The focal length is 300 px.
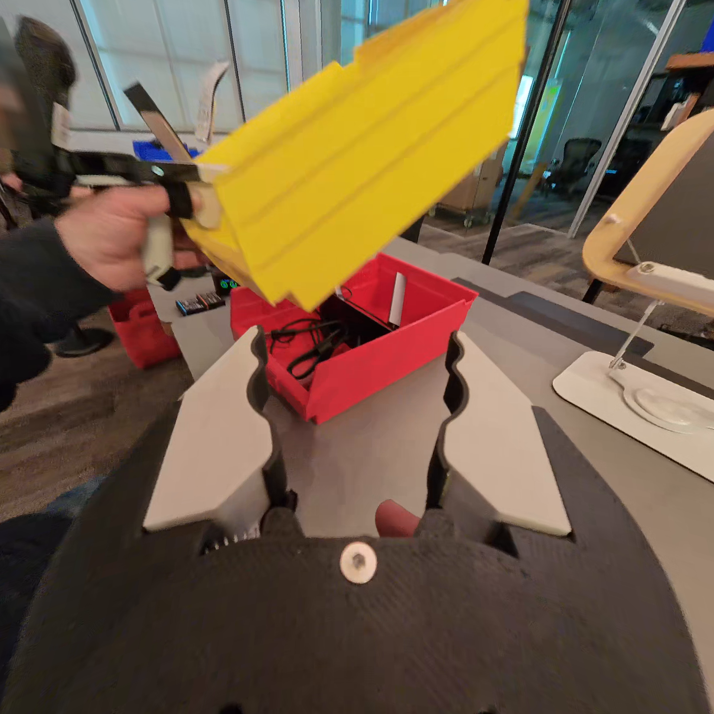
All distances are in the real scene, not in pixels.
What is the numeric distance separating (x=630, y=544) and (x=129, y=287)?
0.389 m

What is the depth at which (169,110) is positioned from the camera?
12.088ft

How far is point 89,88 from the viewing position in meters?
3.267

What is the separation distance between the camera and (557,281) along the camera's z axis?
2.520 meters

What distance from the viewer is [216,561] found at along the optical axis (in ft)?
0.162

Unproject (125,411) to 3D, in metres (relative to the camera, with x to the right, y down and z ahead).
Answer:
(-0.968, 0.228, 1.254)

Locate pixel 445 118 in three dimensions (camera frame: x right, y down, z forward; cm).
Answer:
(6.8, -18.3, 23.0)

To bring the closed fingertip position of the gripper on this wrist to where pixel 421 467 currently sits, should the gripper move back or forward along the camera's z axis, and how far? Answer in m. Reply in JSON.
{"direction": "forward", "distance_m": 0.170}

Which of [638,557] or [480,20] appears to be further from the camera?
[480,20]

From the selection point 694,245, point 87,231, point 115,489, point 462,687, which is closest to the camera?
point 462,687

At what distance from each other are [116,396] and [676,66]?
100.41 inches

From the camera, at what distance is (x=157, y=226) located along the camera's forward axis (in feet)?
0.996

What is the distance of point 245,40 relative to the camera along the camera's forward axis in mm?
3761

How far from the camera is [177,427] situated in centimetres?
8.0

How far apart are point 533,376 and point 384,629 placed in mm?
484

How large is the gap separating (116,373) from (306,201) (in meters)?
1.684

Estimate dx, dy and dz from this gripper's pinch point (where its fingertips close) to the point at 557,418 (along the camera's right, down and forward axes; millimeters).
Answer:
(258, 94, 233)

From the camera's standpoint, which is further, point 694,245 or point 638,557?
point 694,245

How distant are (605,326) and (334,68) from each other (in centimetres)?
62.3

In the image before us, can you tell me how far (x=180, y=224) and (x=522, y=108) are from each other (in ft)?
15.573

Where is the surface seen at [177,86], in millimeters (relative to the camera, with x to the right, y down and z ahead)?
(-2171, -3271, 3616)

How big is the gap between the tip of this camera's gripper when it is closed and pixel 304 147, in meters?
0.118

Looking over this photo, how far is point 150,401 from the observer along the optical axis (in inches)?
51.42

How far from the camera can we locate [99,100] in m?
3.349

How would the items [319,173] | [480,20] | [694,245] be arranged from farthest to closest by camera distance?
[694,245]
[480,20]
[319,173]

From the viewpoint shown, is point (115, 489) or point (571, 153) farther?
point (571, 153)

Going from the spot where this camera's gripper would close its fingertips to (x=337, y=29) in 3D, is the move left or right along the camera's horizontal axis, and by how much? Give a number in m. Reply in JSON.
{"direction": "left", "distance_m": 0.259}
